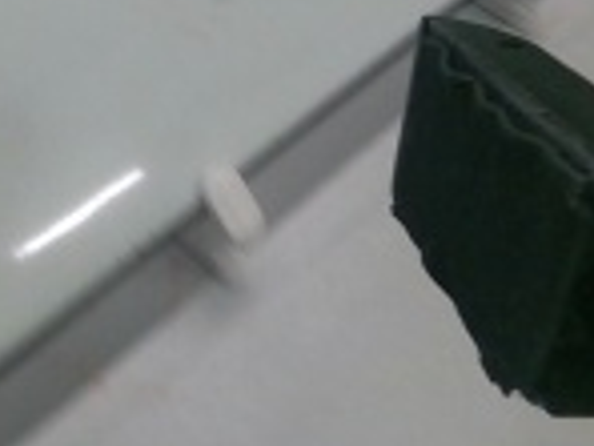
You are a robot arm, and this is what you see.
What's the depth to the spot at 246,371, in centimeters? About 24.2 cm from the camera.
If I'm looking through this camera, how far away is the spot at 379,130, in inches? It's about 12.1 in away.
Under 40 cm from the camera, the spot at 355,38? Yes
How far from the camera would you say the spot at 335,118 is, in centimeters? Approximately 30.6 cm.
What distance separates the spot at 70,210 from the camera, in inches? I'd say 8.1 in.
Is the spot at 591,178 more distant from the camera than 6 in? No
